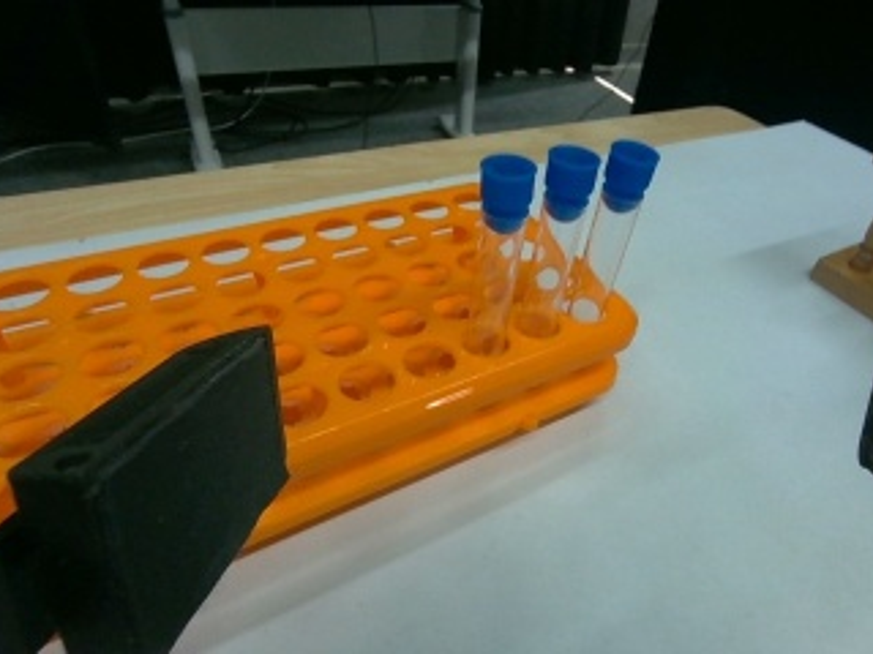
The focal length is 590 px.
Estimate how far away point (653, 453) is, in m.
0.25
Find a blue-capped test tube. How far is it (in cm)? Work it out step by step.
Location: (506, 170)
Edge pixels: (475, 252), (519, 257)
Apparent size = sqrt((519 - 475)**2 + (257 - 252)**2) = 44 px
Real size ~ 1.4 cm
Depth = focal length * real size / apparent size = 590 * 1.4 / 44 = 18.8 cm
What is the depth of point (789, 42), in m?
1.22
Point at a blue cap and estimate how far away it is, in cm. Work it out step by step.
Location: (574, 162)
Edge pixels: (565, 221), (576, 146)
Apparent size = sqrt((576 - 565)**2 + (221 - 146)**2) = 76 px
Real size ~ 2.3 cm
Depth = focal length * real size / apparent size = 590 * 2.3 / 76 = 17.9 cm
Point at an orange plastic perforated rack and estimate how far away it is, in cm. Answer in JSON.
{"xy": [347, 276], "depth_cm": 23.2}
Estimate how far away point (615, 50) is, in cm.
251.3
